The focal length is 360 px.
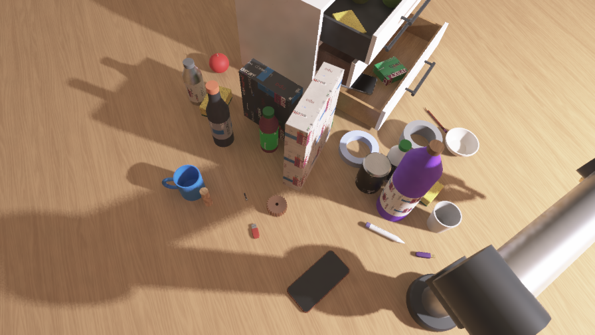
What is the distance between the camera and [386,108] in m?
1.011

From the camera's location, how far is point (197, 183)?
903mm

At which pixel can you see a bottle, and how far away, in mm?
(193, 82), 1022 mm

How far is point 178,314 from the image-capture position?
2.698 ft

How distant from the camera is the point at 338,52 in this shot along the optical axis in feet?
3.549

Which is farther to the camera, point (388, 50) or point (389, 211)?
point (388, 50)

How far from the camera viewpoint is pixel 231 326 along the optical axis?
817 millimetres

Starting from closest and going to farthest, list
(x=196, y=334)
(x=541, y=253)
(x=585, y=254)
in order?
(x=541, y=253) → (x=196, y=334) → (x=585, y=254)

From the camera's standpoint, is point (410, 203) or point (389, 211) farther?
point (389, 211)

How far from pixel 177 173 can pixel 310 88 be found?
1.326 ft

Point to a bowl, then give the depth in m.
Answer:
(461, 142), 1.094 m

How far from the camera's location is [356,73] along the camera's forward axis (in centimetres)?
99.5

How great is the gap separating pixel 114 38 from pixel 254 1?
58.3 centimetres

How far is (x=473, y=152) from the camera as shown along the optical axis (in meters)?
1.051

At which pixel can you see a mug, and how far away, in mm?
(186, 179), 976 mm

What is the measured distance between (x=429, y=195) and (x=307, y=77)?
0.480m

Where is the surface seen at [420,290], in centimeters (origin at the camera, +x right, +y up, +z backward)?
(29.0, -28.9, -84.4)

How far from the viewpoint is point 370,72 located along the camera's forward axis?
1.195 metres

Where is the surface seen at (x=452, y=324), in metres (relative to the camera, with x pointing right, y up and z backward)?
(0.351, -0.354, -0.812)

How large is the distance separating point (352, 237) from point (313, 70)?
18.79 inches
